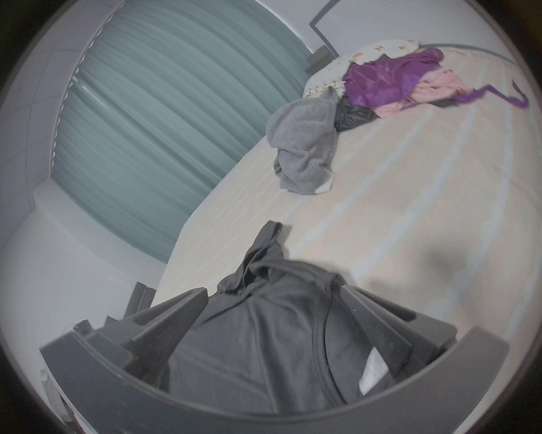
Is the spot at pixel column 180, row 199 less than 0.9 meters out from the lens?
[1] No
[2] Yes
[1]
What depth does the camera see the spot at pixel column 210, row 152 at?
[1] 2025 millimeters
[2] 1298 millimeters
[2]
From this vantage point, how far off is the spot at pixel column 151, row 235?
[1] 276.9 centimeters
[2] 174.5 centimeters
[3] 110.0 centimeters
[2]
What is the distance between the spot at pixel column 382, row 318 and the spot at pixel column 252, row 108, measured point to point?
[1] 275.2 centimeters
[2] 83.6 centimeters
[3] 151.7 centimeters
[3]
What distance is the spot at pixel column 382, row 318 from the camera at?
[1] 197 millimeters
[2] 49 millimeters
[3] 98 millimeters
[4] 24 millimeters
[2]
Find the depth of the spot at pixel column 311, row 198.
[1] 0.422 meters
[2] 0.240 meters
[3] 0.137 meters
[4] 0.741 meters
[2]
